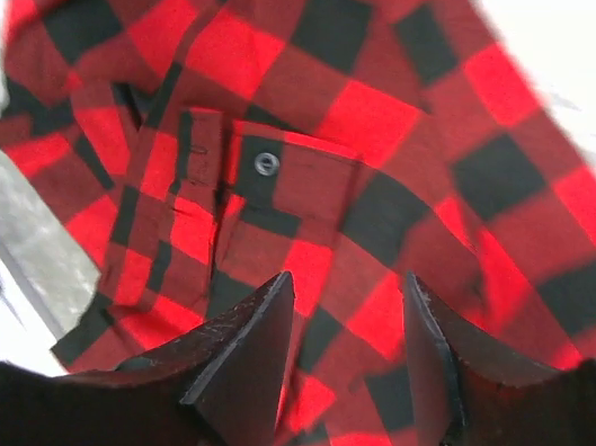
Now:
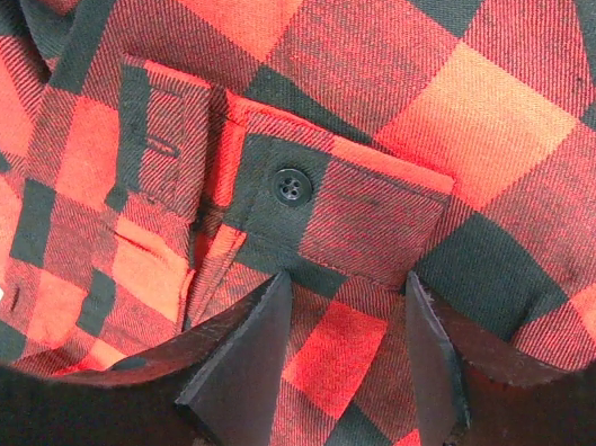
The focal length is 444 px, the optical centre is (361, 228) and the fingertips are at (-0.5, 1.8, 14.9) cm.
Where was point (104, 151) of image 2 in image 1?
[168, 161]
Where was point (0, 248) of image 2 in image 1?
[102, 240]
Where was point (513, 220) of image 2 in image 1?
[395, 169]
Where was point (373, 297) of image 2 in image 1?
[320, 231]
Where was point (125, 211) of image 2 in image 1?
[179, 193]
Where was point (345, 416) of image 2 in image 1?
[314, 315]
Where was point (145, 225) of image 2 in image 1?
[190, 199]
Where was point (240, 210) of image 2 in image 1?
[243, 180]
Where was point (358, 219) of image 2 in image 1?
[305, 179]
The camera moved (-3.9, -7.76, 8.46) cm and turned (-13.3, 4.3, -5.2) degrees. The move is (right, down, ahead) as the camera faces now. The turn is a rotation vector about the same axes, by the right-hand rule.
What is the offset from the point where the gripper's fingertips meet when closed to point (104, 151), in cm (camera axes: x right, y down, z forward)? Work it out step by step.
Same point in image 1: (168, 161)
Lens distortion: small
Corrected for the turn = (168, 161) rotated by (13.3, -4.3, 5.2) degrees = (124, 23)
Shift in y = 23 - 151 = -128 px
Pixels from centre = 23 - 228 = -205 px
Depth = (focal length × move down - pixels from centre × move ahead) / shift = (444 × (-7.76) - (-205) × 8.46) / (-128) = (-3445.44 - (-1734.3)) / (-128) = -1711.14 / (-128) = 13.4 cm
Right of the camera ≈ -7.9 cm
Down from the camera ≈ -2.4 cm
Offset = (right, down, depth) - fingertips = (-7.9, -2.4, 13.4) - (-0.5, 1.8, 14.9) = (-7.4, -4.2, -1.5) cm
Would the fingertips close on that exact spot? no
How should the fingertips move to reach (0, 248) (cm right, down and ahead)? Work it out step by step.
Same point in image 1: (102, 240)
Lens distortion: small
Corrected for the turn = (102, 240) rotated by (13.3, -4.3, 5.2) degrees = (52, 106)
Shift in y = 106 - 248 = -142 px
Pixels from centre = 106 - 228 = -122 px
Depth = (focal length × move down - pixels from centre × move ahead) / shift = (444 × (-7.76) - (-122) × 8.46) / (-142) = (-3445.44 - (-1032.12)) / (-142) = -2413.32 / (-142) = 17.0 cm
Right of the camera ≈ -14.0 cm
Down from the camera ≈ 0.8 cm
Offset = (right, down, depth) - fingertips = (-14.0, 0.8, 17.0) - (-0.5, 1.8, 14.9) = (-13.5, -1.0, 2.1) cm
Would the fingertips close on that exact spot? no
